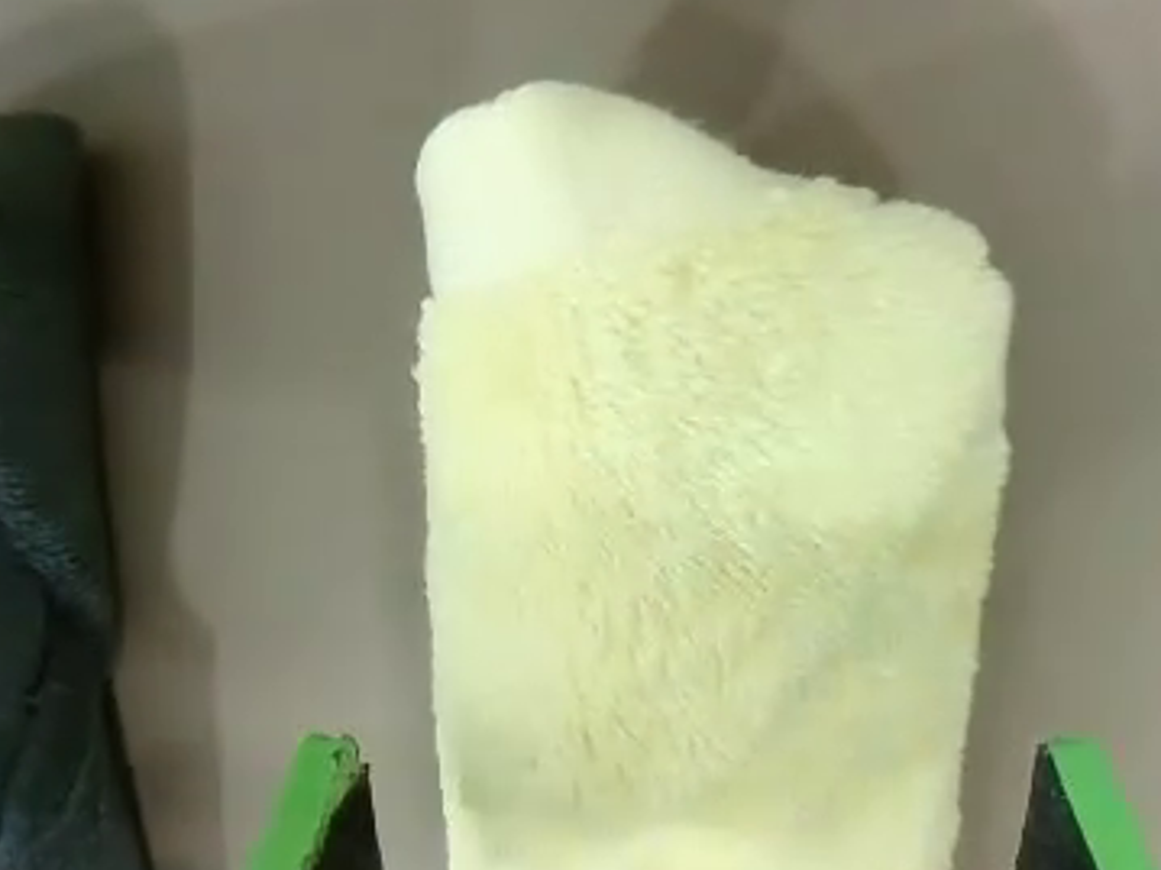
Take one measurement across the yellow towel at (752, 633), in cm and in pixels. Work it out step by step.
True span ~ 7.0 cm
Edges: (430, 629), (980, 637)
Span in pixels = sqrt((980 - 430)**2 + (637 - 629)**2) = 550 px
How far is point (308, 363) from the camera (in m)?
0.21
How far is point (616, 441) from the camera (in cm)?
12.4
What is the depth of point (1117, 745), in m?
0.20
